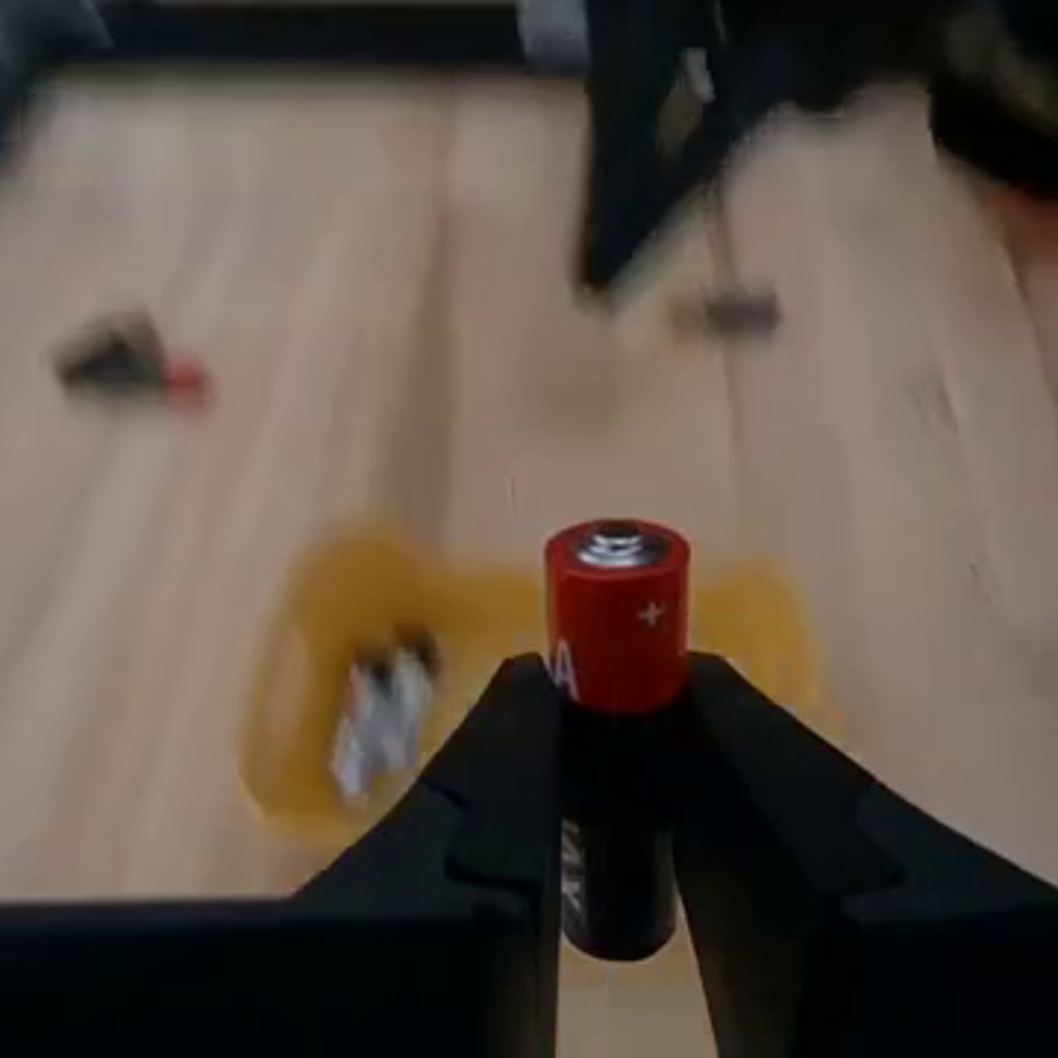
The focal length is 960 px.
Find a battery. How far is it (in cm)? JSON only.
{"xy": [621, 624], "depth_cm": 9.0}
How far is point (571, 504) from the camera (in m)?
0.37
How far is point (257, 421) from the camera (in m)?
0.40
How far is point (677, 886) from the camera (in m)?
0.10
